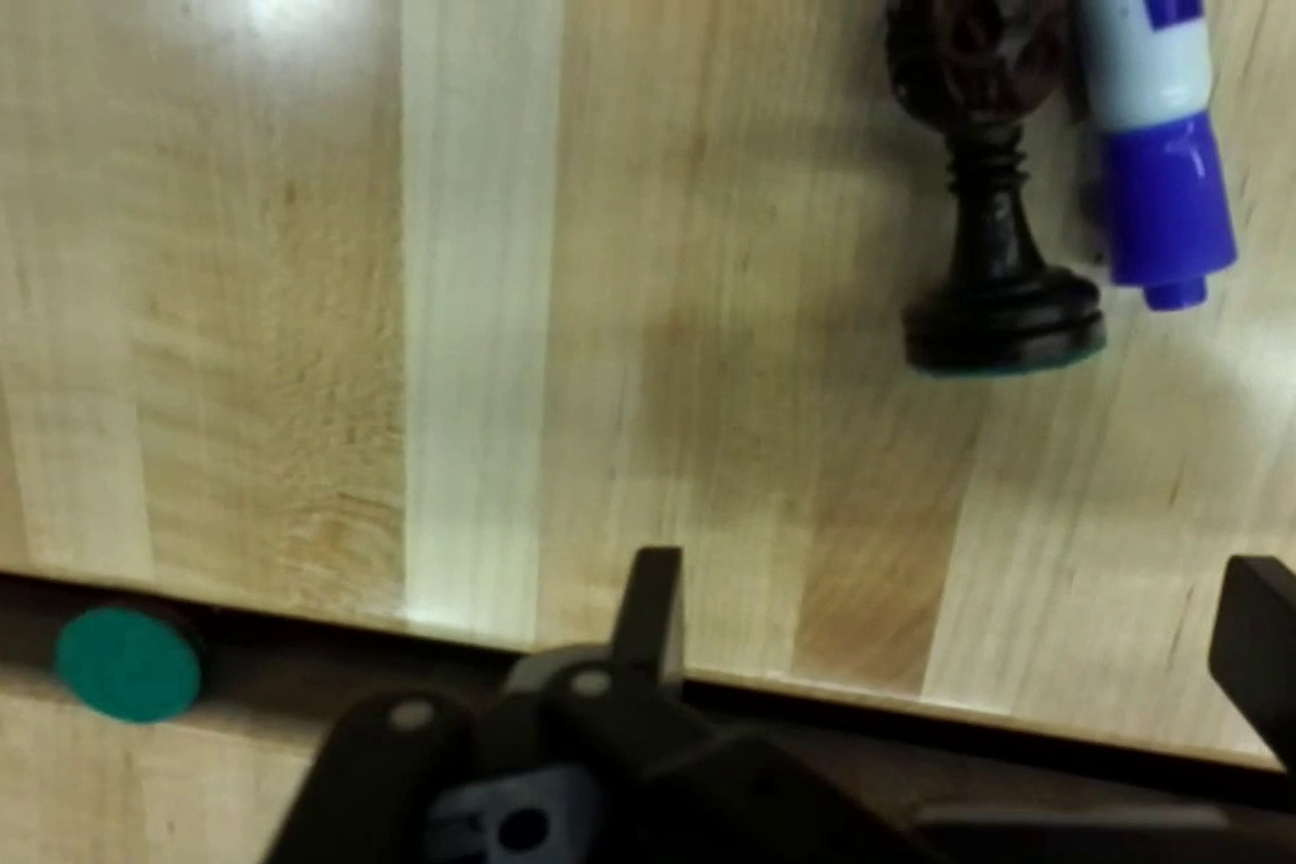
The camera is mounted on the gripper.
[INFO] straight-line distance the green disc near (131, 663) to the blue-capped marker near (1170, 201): 8.3 inches
